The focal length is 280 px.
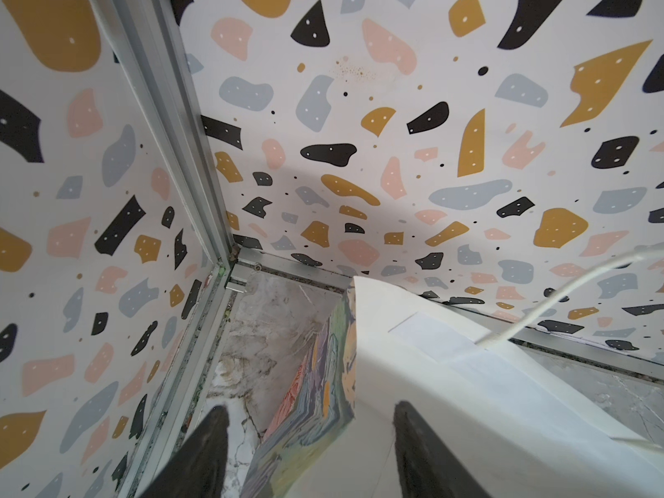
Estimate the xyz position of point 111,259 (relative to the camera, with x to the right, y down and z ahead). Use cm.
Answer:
(-18.7, 0.8, 22.1)

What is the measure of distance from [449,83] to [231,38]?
15.1 centimetres

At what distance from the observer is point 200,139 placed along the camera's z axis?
0.852ft

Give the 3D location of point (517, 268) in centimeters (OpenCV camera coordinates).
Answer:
(22.1, 2.4, 35.6)

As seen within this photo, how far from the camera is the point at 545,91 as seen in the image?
0.194 metres

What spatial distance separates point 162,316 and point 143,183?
163 mm

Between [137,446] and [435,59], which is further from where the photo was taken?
[137,446]

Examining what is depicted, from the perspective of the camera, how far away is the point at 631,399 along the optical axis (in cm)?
42.2

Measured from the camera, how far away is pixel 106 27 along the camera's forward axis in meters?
0.171

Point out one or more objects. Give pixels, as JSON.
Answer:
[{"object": "bag wall", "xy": [317, 388]}]

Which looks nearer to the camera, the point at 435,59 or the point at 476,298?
the point at 435,59

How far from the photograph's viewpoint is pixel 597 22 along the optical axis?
16.5 centimetres

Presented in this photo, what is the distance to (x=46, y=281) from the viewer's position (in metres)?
0.169

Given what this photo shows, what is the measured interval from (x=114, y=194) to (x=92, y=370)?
14.8 cm

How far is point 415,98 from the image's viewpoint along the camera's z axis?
20.9cm

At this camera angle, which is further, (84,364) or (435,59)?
(84,364)

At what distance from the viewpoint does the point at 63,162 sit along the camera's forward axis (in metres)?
0.164

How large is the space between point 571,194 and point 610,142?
50 millimetres
